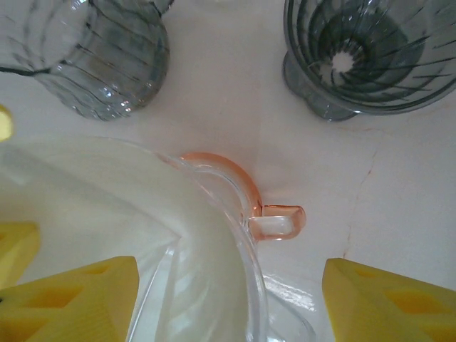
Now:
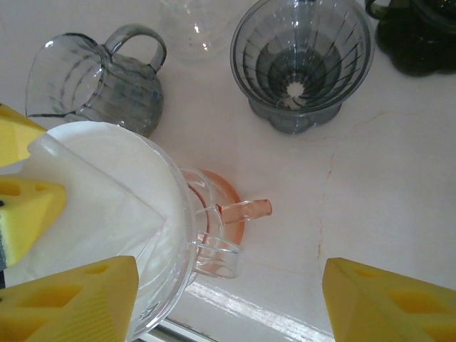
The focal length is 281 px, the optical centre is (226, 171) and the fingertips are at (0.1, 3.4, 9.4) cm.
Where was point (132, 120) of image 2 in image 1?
[128, 83]
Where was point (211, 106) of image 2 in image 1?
[232, 69]
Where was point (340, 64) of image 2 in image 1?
[420, 43]
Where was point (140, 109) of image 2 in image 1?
[139, 68]
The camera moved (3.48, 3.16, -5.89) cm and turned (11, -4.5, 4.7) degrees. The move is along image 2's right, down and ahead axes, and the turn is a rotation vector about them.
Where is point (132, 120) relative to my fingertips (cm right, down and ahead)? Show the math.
Match in image 1: (128, 83)
Lens distortion: small
With the camera's turn undone = (128, 83) rotated by (-11, 4.5, -4.7) degrees = (151, 148)
Disparity in y = 148 - 120 = 28 px
Pixels from centre = 148 - 171 = -23 px
Depth = (focal length * move down - pixels from centre * move ahead) / disparity = (281 * 3.16 - (-23) * (-5.89)) / 28 = (887.96 - 135.47) / 28 = 752.49 / 28 = 26.9 cm
Right of the camera = (x - centre x) * depth / focal length = (132 - 226) * 26.9 / 281 = -9.0 cm
Down from the camera = (y - centre y) * depth / focal length = (120 - 171) * 26.9 / 281 = -4.9 cm
Offset = (right, down, depth) - fingertips = (-9.0, -4.9, 26.9) - (0.1, 3.4, 9.4) = (-9.1, -8.3, 17.5) cm
Between the fingers? no
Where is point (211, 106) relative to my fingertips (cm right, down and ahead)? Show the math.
Match in image 1: (232, 69)
Lens distortion: small
With the camera's turn undone = (232, 69) rotated by (-11, 4.5, -4.7) degrees = (248, 125)
Disparity in x = 248 - 211 = 37 px
Pixels from centre = 248 - 226 = 22 px
Depth = (focal length * move right - pixels from centre * move ahead) / disparity = (281 * 3.48 - 22 * (-5.89)) / 37 = (977.88 - (-129.58)) / 37 = 1107.46 / 37 = 29.9 cm
Right of the camera = (x - centre x) * depth / focal length = (211 - 226) * 29.9 / 281 = -1.6 cm
Down from the camera = (y - centre y) * depth / focal length = (106 - 171) * 29.9 / 281 = -6.9 cm
Offset = (right, down, depth) - fingertips = (-1.6, -6.9, 29.9) - (0.1, 3.4, 9.4) = (-1.7, -10.3, 20.5) cm
Between the fingers? no
